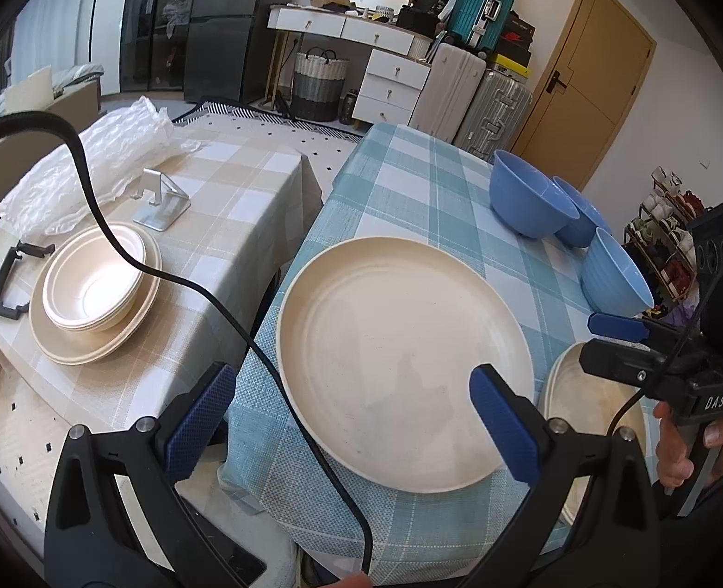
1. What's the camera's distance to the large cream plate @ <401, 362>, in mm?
236 millimeters
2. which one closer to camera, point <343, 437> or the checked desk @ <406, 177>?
point <343, 437>
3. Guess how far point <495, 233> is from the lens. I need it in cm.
43.7 centimeters
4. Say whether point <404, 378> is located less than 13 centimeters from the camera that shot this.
nope
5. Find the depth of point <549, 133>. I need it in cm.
206.6 centimeters
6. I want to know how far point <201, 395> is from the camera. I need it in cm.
8.0 centimeters
